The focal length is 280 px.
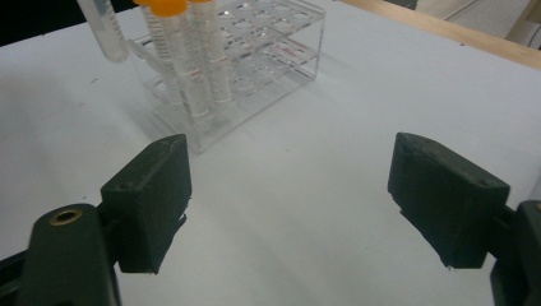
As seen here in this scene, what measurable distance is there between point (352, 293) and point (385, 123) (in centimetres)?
15.6

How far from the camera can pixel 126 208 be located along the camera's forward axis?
0.07 m

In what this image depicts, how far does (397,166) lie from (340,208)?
11.3cm

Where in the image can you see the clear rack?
[246, 65]

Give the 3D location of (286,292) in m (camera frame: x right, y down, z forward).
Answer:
(0.010, 0.083, 0.164)

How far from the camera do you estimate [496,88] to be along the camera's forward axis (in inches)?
11.32

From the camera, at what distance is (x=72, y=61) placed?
1.080ft

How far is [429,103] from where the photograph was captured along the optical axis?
27.3 centimetres

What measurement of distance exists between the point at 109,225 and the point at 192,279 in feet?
0.39

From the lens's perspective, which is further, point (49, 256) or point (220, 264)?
point (220, 264)

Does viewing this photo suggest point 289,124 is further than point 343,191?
Yes

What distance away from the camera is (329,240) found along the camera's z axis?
0.18 metres

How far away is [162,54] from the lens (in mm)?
198

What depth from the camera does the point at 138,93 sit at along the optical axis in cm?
28.9

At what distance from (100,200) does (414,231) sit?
227 mm

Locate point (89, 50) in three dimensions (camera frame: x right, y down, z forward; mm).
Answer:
(-227, -129, 346)

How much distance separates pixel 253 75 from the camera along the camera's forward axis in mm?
256

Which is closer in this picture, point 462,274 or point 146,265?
point 146,265
